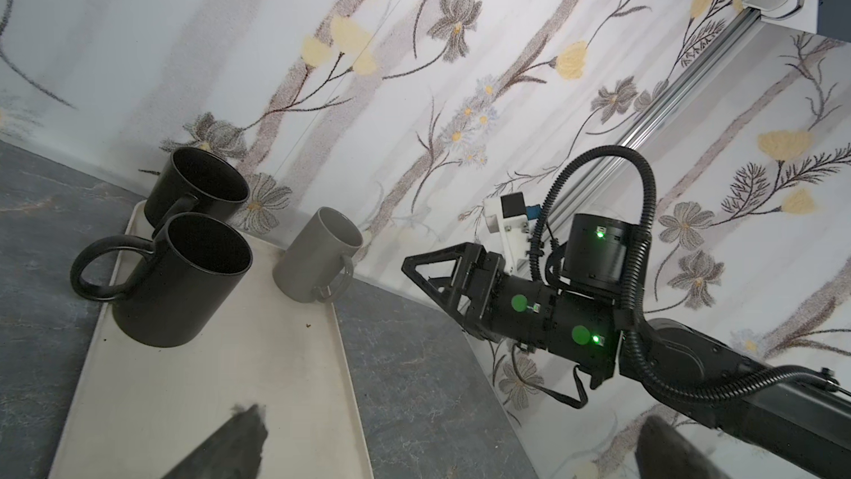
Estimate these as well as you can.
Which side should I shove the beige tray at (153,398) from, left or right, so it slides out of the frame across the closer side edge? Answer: right
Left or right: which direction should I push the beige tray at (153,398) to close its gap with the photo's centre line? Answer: right
